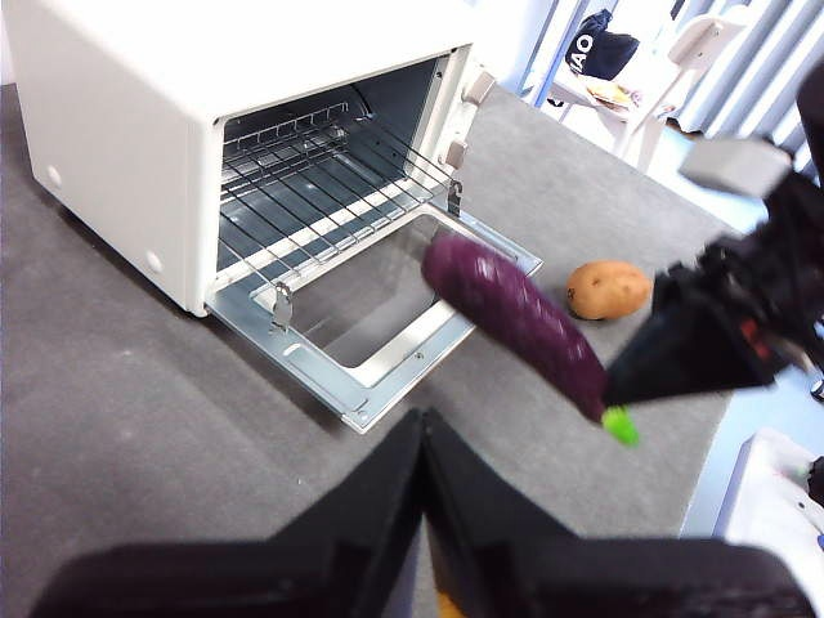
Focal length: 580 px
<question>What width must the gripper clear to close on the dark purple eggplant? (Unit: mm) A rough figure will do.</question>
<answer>My estimate is 36 millimetres.</answer>
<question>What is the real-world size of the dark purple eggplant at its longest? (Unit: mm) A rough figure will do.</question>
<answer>I'd say 126 millimetres.</answer>
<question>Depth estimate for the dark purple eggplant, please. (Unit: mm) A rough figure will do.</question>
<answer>Around 319 millimetres.</answer>
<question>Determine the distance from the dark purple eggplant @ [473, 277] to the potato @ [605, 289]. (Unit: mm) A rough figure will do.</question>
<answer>Close to 316 millimetres.</answer>
